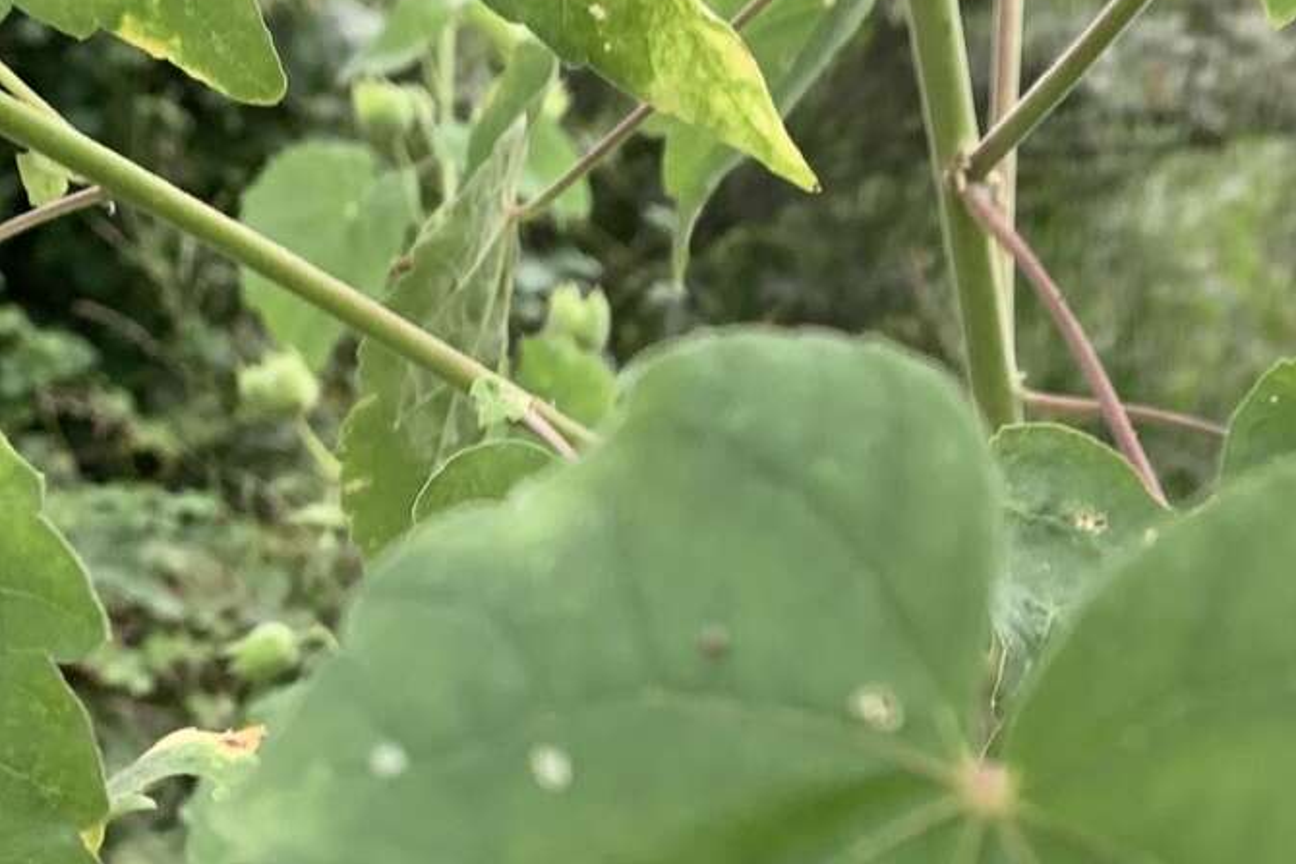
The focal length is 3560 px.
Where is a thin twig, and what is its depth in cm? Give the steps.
Location: (1068, 331)
Edges: (977, 186), (1163, 493)
Apparent span = √((1163 − 977)² + (493 − 186)²) = 359 px
Real span ≈ 4.3 cm
Distance = focal length × real span ÷ apparent span = 3560 × 4.3 ÷ 359 = 42.6 cm
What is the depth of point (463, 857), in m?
0.255
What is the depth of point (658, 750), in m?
0.258
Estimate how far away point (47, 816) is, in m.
0.353
